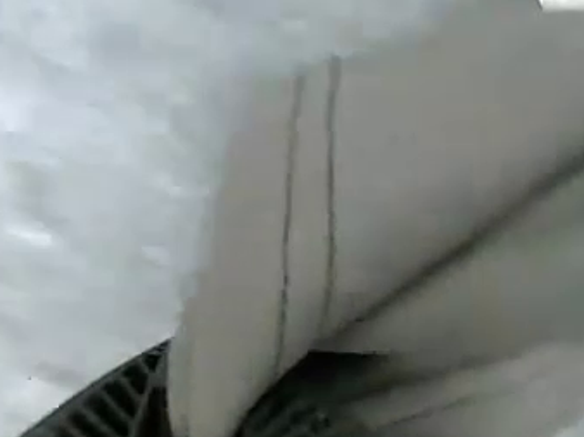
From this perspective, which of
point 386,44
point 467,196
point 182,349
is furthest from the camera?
point 386,44

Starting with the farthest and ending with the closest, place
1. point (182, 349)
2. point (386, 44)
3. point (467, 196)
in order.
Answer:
1. point (386, 44)
2. point (467, 196)
3. point (182, 349)

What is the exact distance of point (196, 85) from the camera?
0.625 ft

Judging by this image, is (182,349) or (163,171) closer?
(182,349)

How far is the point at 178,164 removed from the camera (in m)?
0.191

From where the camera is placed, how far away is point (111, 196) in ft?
0.618

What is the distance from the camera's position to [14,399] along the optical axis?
0.186m

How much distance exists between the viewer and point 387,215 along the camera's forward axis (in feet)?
0.508

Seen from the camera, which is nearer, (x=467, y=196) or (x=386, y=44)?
(x=467, y=196)

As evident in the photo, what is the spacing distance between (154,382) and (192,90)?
9.2 cm

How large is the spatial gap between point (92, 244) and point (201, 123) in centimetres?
4.0

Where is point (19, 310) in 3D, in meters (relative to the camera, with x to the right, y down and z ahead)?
(-0.066, 0.022, 0.185)

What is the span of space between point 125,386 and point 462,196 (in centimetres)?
7.8

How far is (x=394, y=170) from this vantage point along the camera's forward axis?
159 mm

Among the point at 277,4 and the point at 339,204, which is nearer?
the point at 339,204

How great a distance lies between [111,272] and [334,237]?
6.4 centimetres

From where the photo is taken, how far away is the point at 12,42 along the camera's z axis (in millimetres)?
182

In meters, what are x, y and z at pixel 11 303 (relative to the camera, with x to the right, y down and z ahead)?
(-0.068, 0.020, 0.185)

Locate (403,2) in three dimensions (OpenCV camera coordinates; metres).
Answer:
(0.028, -0.054, 0.200)

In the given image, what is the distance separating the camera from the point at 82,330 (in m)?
0.189

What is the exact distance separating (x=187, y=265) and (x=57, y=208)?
0.034 m

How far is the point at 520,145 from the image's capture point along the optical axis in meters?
0.162

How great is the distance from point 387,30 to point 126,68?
6.5 centimetres
